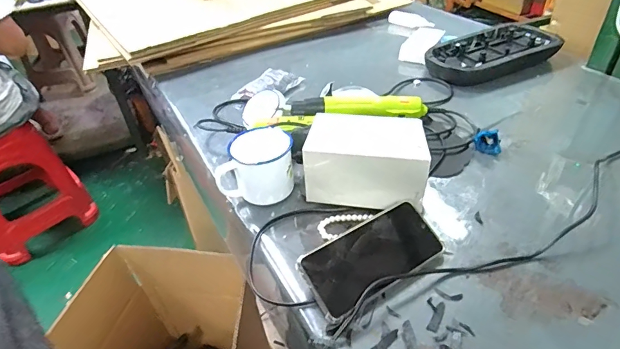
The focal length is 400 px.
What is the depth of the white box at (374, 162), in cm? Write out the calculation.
Edges: (302, 162), (431, 162)
Real size ≈ 17.6 cm
Size in the image = 431 − 302 = 129 px
Depth = focal length × real size / size in the image = 400 × 17.6 / 129 = 54.6 cm
